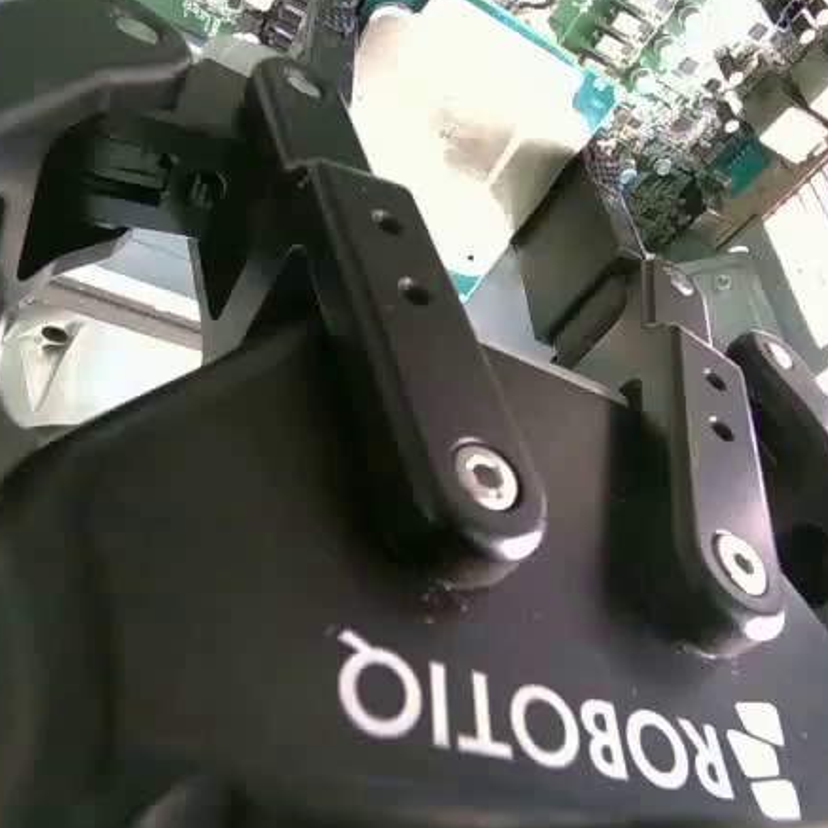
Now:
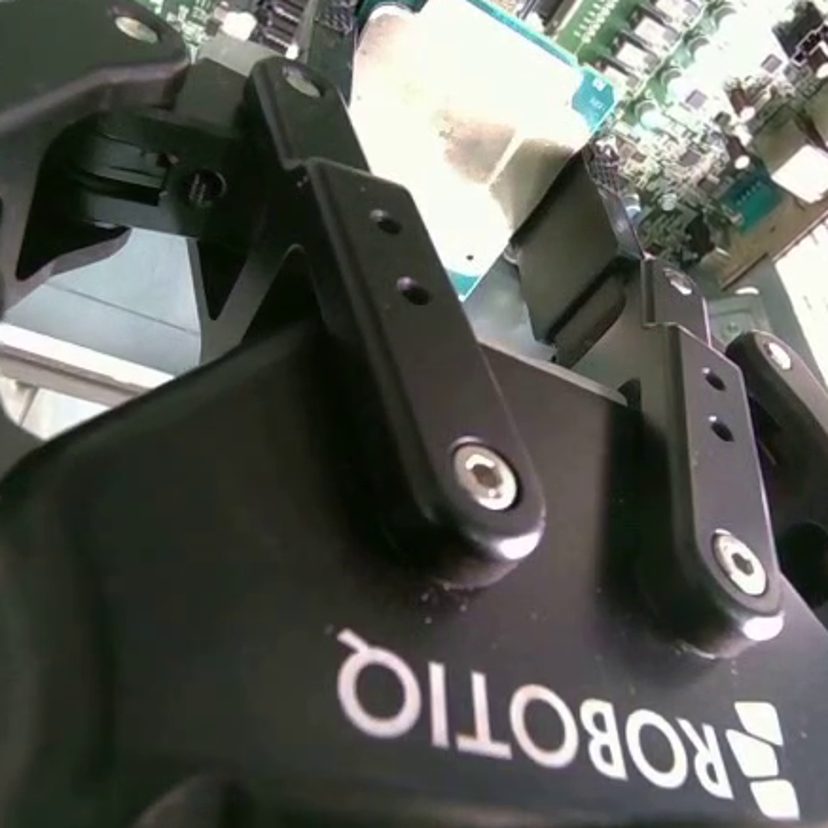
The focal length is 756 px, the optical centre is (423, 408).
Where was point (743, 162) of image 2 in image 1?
[733, 126]
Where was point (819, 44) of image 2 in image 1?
[801, 11]
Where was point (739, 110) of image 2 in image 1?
[729, 76]
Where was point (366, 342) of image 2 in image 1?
on the gripper
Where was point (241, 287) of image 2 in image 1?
on the gripper
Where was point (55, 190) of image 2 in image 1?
on the gripper
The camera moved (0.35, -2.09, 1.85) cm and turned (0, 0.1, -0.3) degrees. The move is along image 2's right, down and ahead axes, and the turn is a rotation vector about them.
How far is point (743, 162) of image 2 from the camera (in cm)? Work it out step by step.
Same point in image 1: (733, 126)
Lens distortion: small
Without the rotation = (733, 126) rotated by (0, -0.1, 0.3) degrees = (733, 128)
Parallax in y = 128 - 162 = -34 px
Pixels from centre = 128 - 408 = -280 px
Depth = (focal length * move down - pixels from centre * move ahead) / parallax = (756 * (-2.09) - (-280) * 1.85) / (-34) = (-1580.04 - (-518)) / (-34) = -1062.04 / (-34) = 31.2 cm
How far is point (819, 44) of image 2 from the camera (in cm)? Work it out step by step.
Same point in image 1: (801, 11)
Lens distortion: small
Without the rotation = (801, 11) rotated by (0, -0.1, 0.3) degrees = (801, 13)
Parallax in y = 13 - 44 = -31 px
Pixels from centre = 13 - 408 = -395 px
Depth = (focal length * move down - pixels from centre * move ahead) / parallax = (756 * (-2.09) - (-395) * 1.85) / (-31) = (-1580.04 - (-730.75)) / (-31) = -849.29 / (-31) = 27.4 cm
